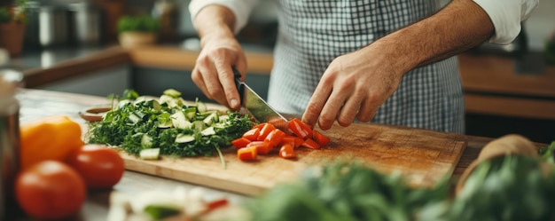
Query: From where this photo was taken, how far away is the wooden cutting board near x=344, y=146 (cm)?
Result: around 131.0 cm
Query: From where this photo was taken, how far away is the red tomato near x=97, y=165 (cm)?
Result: around 109.6 cm
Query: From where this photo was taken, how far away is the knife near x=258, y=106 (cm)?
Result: around 138.0 cm
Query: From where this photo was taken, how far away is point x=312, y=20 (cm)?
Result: around 156.3 cm
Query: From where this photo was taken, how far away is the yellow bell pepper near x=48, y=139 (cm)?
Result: around 108.8 cm
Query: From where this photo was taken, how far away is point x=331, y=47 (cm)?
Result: around 155.0 cm
